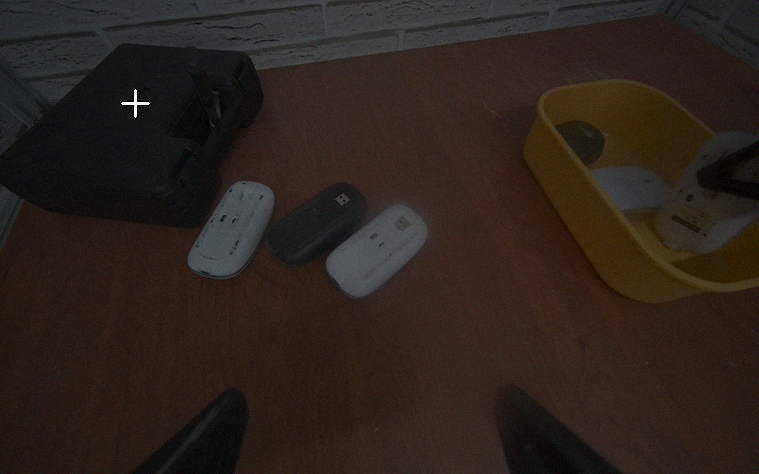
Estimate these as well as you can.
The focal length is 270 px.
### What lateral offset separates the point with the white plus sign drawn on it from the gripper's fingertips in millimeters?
Left by 268 mm.

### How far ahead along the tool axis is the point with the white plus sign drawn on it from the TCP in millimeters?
About 270 mm.

